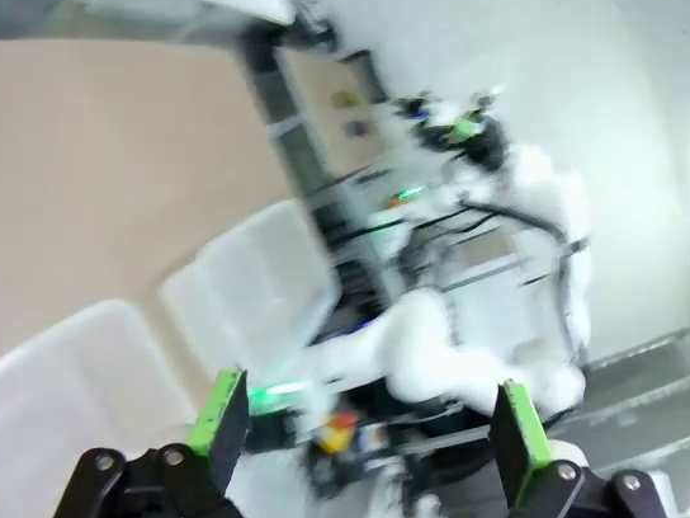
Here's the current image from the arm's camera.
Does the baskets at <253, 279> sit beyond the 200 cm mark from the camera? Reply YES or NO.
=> NO
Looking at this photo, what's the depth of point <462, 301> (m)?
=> Roughly 1.979 m from the viewpoint.
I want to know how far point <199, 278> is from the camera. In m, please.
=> It's about 0.686 m away.
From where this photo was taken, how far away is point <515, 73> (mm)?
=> 2710 mm from the camera.
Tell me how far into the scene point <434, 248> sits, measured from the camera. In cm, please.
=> That's 229.7 cm.
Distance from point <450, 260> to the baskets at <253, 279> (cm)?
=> It comes to 158.3 cm.
